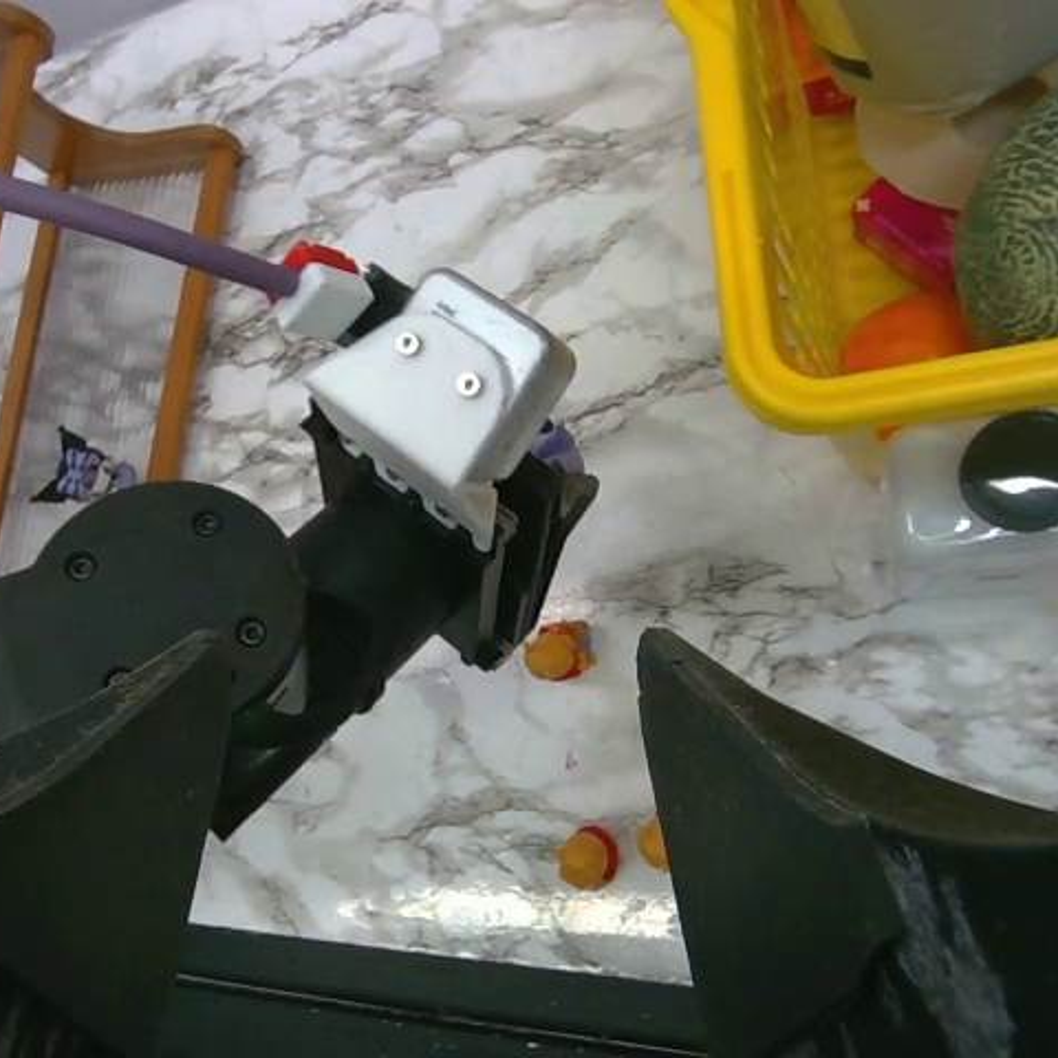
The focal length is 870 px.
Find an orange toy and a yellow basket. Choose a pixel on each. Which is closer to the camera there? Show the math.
Orange toy: pixel (556, 655), depth ≈ 44.4 cm
Yellow basket: pixel (772, 243), depth ≈ 25.8 cm
Comparison: 25.8 < 44.4
Answer: yellow basket
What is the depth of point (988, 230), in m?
0.302
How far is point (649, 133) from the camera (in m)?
0.516
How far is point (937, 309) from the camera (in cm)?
36.5
